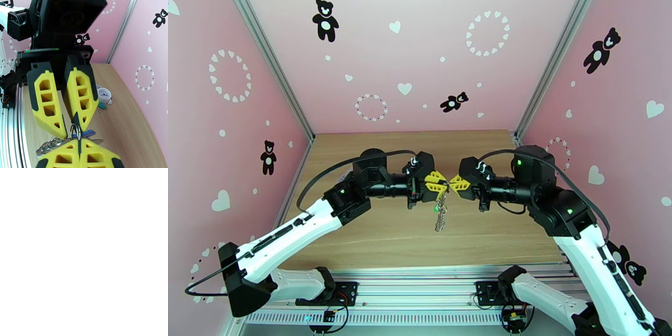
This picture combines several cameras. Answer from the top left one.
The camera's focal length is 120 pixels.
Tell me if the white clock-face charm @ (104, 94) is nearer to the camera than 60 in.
Yes
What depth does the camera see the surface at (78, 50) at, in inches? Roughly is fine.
6 in
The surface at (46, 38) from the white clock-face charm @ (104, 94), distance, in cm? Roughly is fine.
58 cm
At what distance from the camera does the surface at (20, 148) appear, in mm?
360 mm
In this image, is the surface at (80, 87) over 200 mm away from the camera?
No
